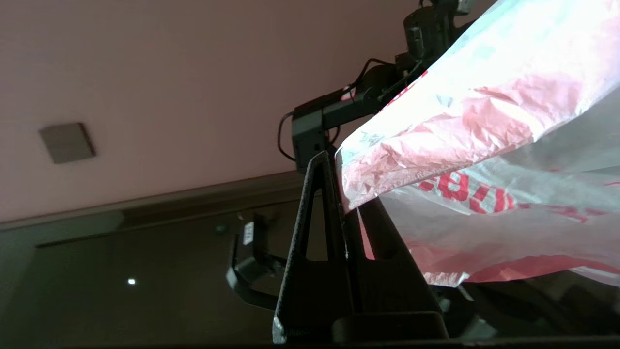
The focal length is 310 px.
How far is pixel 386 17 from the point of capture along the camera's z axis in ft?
2.173

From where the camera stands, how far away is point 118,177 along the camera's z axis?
793 mm

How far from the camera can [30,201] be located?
31.51 inches

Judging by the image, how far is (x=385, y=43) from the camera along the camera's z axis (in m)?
0.685

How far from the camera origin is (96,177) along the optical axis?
789 mm

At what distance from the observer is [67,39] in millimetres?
657

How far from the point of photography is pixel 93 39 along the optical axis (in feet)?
2.163

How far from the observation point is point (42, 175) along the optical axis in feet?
2.546

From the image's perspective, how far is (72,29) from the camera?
649 mm
